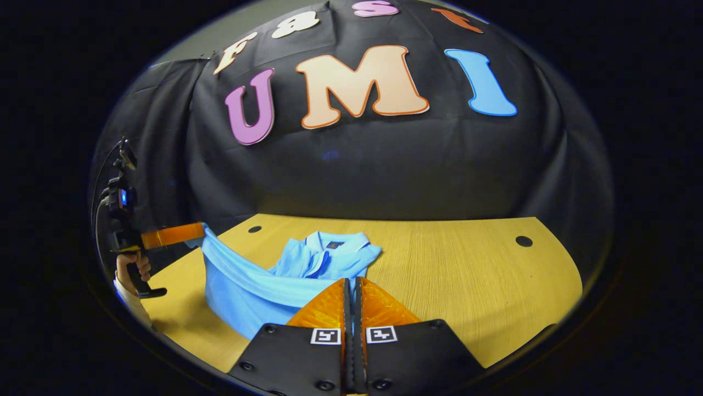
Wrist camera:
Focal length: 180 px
Estimate how far from the lens the wooden table at [467, 275] is. Answer in millimeters.
256
Estimate how far from the lens the point at [400, 96] is. Answer in millimeters.
386
Estimate how far from the lens the point at [477, 251] is. Answer in millimeters.
317
Estimate how far from the lens the point at [313, 268] is. Answer in millimeters.
342
Estimate how far from the lens the point at [408, 229] is. Answer in millimeters.
486
